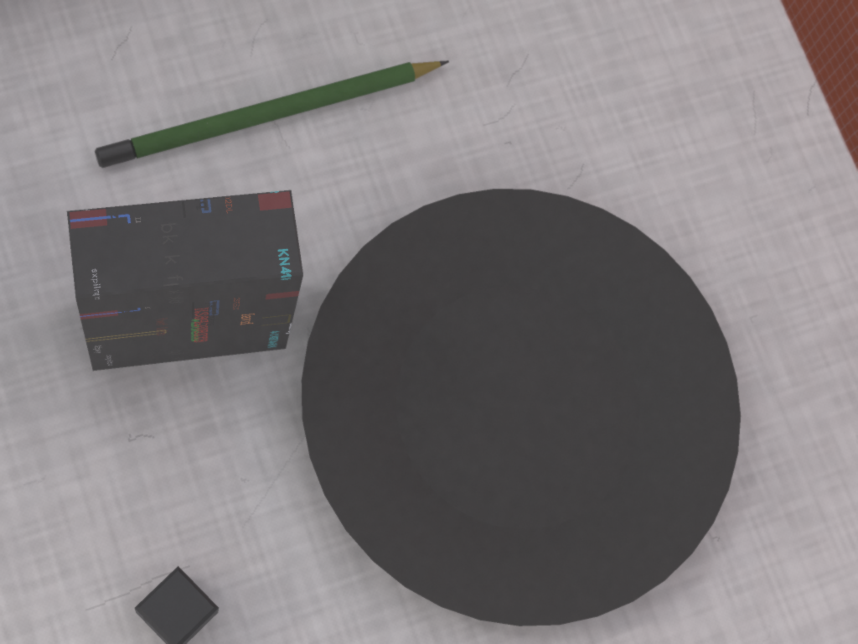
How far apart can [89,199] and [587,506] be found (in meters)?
0.225

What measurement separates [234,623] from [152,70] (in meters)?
0.220

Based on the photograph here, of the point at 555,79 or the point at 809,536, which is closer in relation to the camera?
the point at 809,536

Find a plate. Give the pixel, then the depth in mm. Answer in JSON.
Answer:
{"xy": [520, 407], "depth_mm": 580}

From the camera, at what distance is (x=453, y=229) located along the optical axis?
58.7 cm

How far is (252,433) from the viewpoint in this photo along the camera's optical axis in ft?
1.854

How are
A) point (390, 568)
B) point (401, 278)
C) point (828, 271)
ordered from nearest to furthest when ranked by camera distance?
point (390, 568)
point (401, 278)
point (828, 271)

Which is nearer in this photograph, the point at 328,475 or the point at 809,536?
the point at 328,475

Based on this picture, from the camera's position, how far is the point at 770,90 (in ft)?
2.102

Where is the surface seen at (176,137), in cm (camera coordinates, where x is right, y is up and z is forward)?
(-9.8, 7.2, 58.5)

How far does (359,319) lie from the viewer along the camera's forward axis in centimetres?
57.1

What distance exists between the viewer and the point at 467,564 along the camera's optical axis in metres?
0.552

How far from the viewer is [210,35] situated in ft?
1.995

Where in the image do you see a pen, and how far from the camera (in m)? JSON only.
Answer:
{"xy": [261, 112], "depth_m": 0.593}

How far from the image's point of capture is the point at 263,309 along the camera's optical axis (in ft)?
1.702

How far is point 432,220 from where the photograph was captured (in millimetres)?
585

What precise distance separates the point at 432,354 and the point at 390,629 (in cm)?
10.5

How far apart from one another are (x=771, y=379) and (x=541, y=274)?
102 mm

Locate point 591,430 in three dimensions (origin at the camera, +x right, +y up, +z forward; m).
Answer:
(0.063, -0.042, 0.582)
